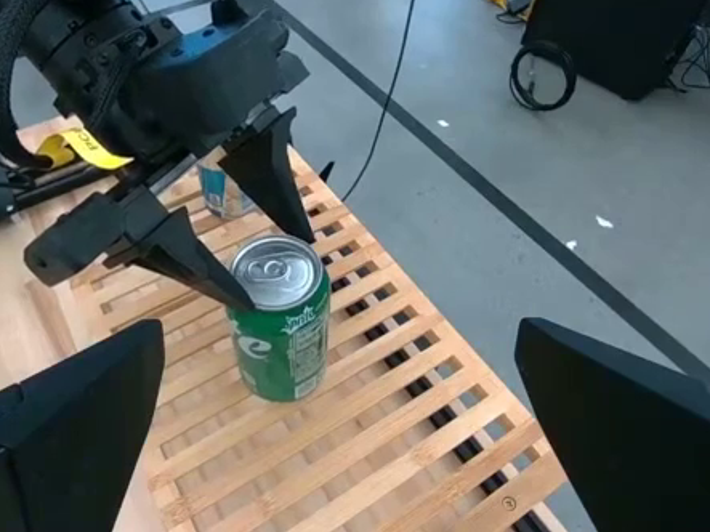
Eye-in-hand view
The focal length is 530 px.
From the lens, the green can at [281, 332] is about 30.0 cm away.
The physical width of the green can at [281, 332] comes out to 5.7 cm.
